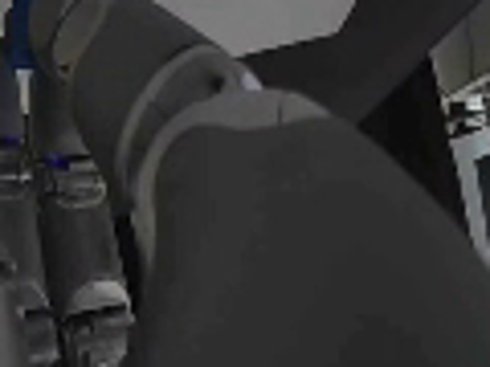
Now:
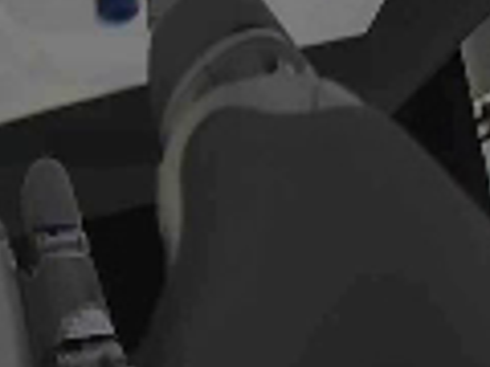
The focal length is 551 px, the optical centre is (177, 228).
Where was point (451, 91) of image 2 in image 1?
[418, 92]
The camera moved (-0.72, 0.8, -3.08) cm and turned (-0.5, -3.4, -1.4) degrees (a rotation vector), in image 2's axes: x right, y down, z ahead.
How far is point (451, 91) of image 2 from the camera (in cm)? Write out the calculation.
Match in image 1: (418, 92)
Lens distortion: too large to triangulate
Depth by eye ~ 136.5 cm
